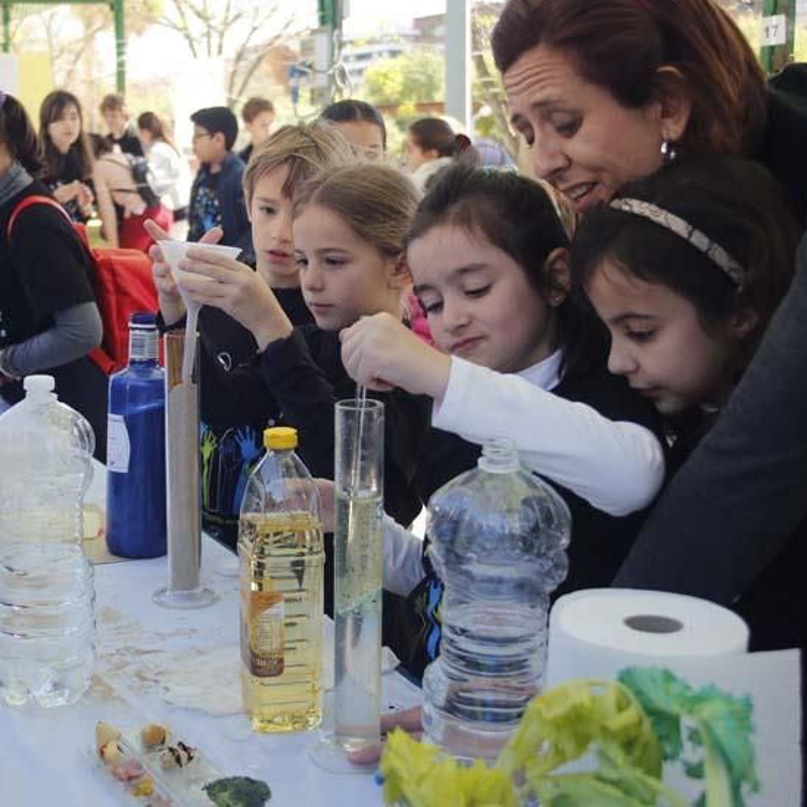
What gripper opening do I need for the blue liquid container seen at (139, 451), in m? around 0.069m
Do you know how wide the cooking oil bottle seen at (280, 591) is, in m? around 0.075m
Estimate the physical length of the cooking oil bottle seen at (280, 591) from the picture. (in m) around 0.271m
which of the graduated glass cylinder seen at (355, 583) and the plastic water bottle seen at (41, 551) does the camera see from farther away the plastic water bottle
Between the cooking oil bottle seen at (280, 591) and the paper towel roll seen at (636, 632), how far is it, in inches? around 17.0in
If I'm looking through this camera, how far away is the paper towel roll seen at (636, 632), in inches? around 44.1in
